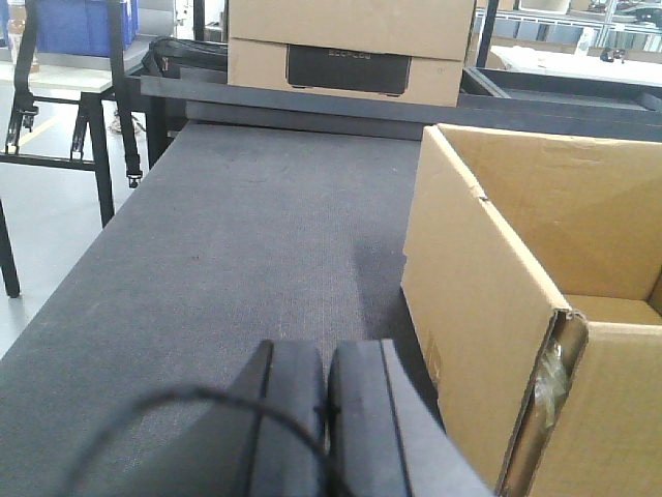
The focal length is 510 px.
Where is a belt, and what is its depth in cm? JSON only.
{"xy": [238, 258], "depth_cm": 62.6}
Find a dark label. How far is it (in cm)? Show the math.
Location: (348, 71)
Opposite edges: (287, 64), (407, 76)
Size in the image = sqrt((407 - 287)^2 + (76 - 64)^2) = 121 px
Real size ≈ 24.3 cm
Depth = focal length * real size / size in the image = 510 * 24.3 / 121 = 102.4 cm
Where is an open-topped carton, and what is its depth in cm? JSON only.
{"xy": [485, 312], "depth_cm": 33.1}
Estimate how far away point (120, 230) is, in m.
0.667
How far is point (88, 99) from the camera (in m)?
1.378
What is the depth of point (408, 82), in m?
1.035
